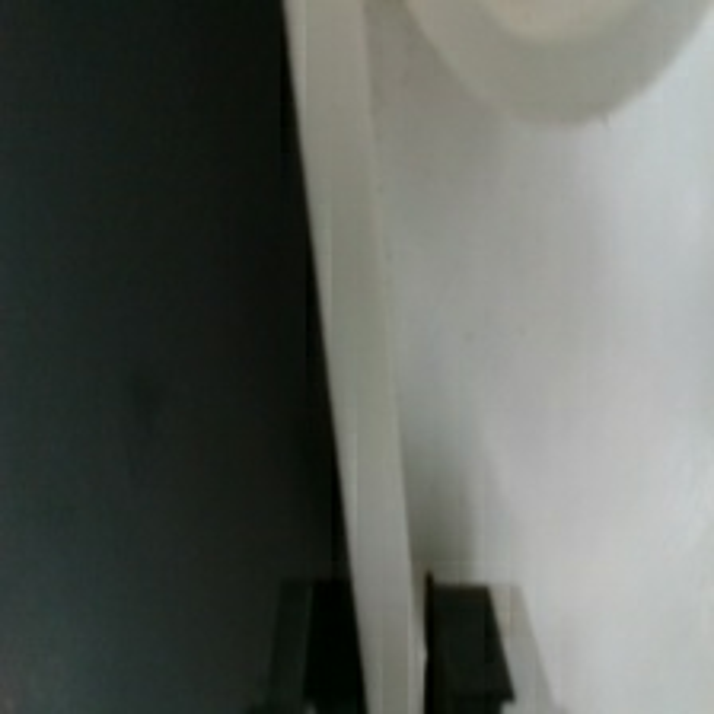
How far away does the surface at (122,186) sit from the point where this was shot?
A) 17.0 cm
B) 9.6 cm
B
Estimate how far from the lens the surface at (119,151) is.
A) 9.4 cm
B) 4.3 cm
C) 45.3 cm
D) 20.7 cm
A
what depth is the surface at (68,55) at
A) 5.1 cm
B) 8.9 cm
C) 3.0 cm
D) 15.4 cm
B
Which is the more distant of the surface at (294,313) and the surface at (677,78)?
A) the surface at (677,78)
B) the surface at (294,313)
B
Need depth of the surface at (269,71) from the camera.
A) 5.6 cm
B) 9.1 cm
B
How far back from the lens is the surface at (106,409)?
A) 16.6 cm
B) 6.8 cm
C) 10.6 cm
C
